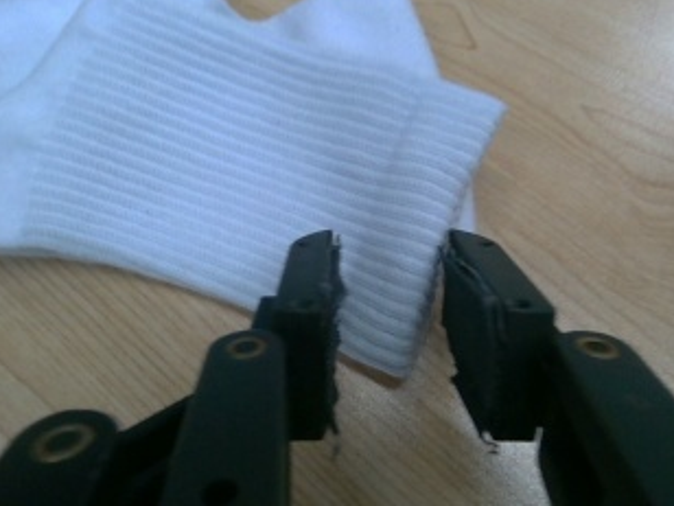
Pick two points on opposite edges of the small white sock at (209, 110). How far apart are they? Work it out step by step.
True span ≈ 7.3 cm
Edge pixels: (164, 277), (235, 15)
Apparent span = √((235 - 164)² + (277 - 15)²) = 271 px
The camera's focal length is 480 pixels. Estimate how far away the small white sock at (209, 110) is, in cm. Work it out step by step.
Distance = focal length × true span / apparent span = 480 × 7.3 / 271 = 12.9 cm
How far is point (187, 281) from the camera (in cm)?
12.0
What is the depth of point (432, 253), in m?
0.09
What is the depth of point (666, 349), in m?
0.12
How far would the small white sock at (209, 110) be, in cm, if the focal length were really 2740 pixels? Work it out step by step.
Distance = focal length × true span / apparent span = 2740 × 7.3 / 271 = 73.8 cm
